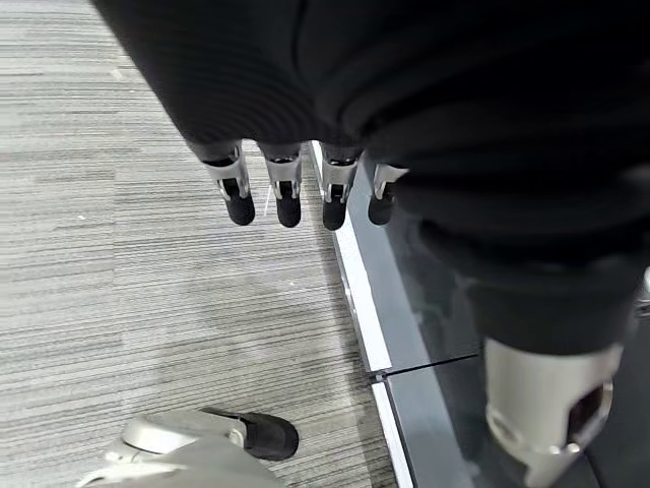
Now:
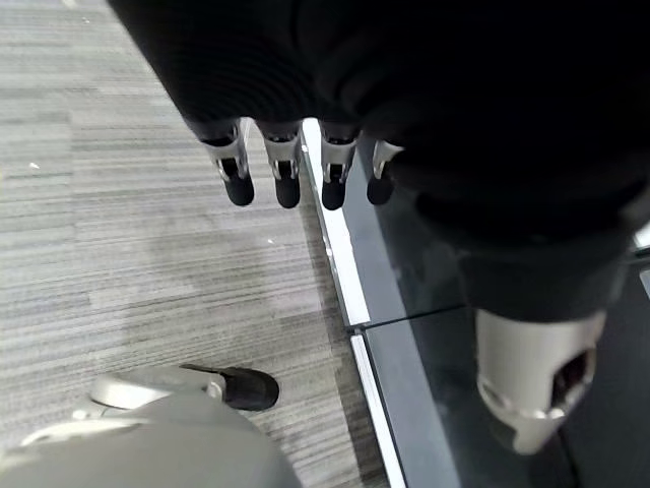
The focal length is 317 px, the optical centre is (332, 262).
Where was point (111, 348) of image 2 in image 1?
[137, 388]
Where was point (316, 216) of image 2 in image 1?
[335, 258]
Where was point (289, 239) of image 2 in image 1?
[310, 282]
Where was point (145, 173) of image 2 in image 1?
[179, 221]
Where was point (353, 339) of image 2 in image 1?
[375, 386]
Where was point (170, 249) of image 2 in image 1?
[197, 292]
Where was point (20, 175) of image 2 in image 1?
[68, 225]
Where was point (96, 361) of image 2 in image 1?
[124, 401]
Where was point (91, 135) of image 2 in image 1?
[134, 189]
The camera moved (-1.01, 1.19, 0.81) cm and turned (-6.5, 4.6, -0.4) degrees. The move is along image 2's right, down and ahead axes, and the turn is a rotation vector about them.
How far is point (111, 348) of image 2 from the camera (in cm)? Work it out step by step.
Same point in image 1: (137, 388)
Lens distortion: small
Without the rotation = (137, 388) rotated by (6.5, -4.6, 0.4) degrees = (108, 352)
Parallax in y = 352 - 348 = 4 px, too small to triangulate
Estimated depth ≈ 52.5 cm
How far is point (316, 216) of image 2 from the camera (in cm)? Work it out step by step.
Same point in image 1: (335, 258)
Lens distortion: small
Without the rotation = (335, 258) rotated by (6.5, -4.6, 0.4) degrees = (310, 222)
Parallax in x = 310 - 316 = -6 px, too small to triangulate
Estimated depth ≈ 67.5 cm
